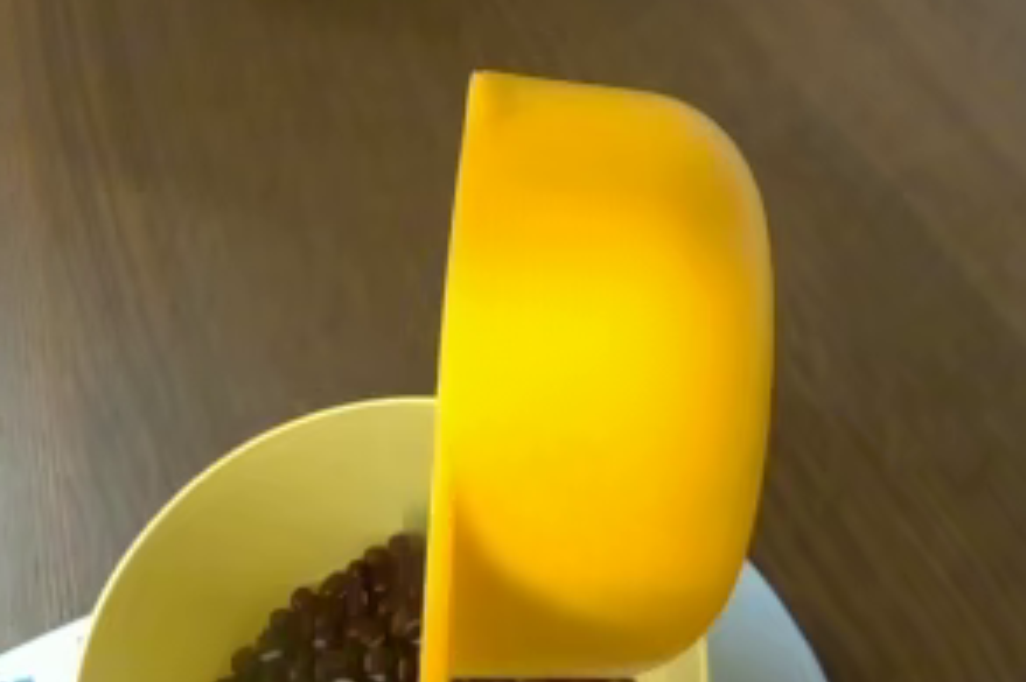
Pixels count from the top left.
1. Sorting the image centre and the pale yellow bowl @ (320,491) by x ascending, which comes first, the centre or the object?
The object.
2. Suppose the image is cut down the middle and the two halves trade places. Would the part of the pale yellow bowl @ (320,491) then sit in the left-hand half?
No.
